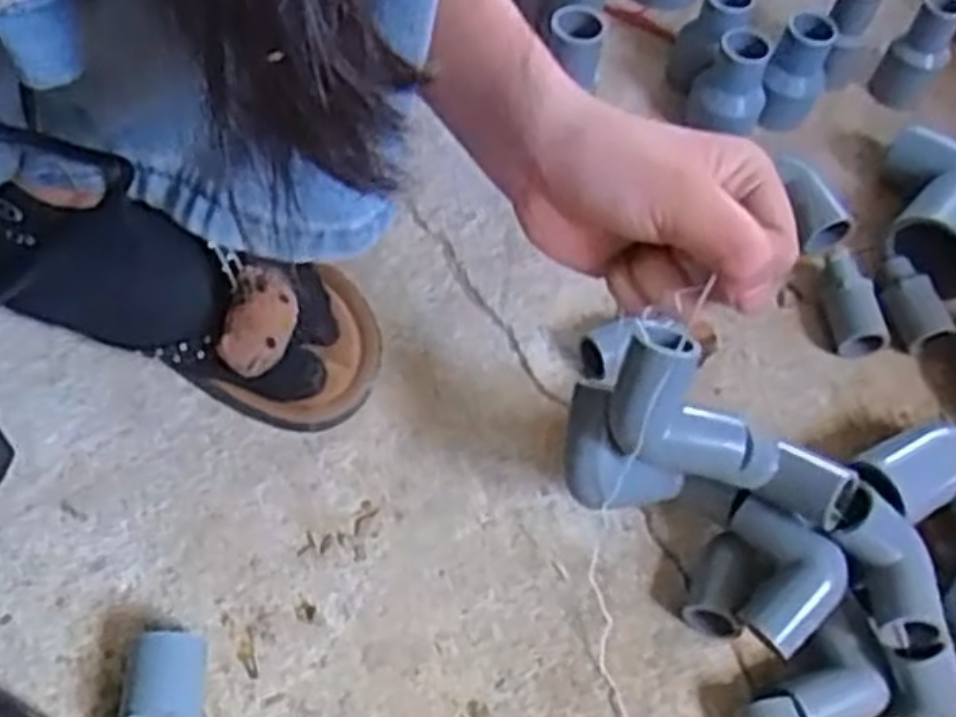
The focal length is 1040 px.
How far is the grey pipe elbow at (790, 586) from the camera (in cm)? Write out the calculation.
Edge pixels: (729, 522), (840, 603)
Real span ≈ 6.2 cm
Span in pixels = sqrt((840 - 729)^2 + (603 - 522)^2) = 137 px
Depth = focal length * real span / span in pixels = 1040 * 6.2 / 137 = 47.1 cm
